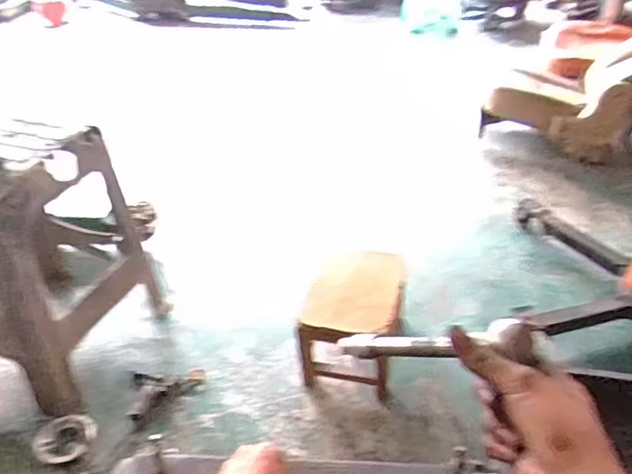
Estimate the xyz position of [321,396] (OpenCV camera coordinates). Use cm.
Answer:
(1.4, 43.9, 146.1)

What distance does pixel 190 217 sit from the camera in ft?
9.304

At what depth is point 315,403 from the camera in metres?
1.456

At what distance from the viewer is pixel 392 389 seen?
4.771 feet

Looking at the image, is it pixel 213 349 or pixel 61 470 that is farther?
pixel 213 349

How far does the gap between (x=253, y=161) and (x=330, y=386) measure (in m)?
1.659

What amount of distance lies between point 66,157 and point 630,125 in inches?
93.49

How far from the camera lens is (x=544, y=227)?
2.090 meters

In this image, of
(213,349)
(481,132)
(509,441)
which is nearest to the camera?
(509,441)

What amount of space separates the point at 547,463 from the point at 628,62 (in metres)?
2.308

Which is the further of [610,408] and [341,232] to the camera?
[341,232]

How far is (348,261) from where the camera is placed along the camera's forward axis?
150.1cm

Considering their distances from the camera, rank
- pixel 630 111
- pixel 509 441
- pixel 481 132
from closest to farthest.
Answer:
pixel 509 441, pixel 630 111, pixel 481 132

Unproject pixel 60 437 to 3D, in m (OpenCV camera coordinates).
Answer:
(-0.619, 0.486, 1.295)

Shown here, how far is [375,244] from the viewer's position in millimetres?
2345

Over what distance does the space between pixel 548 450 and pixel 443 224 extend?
1.994m

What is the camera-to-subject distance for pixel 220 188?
2.888 m

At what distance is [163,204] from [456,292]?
1.716 m

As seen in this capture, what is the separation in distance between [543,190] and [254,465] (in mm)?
2085

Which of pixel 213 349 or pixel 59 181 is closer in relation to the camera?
pixel 59 181

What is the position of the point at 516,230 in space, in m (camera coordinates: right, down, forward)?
(0.775, -0.026, 2.048)

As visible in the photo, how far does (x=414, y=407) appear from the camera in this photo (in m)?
1.409

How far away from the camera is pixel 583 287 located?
2.082 meters
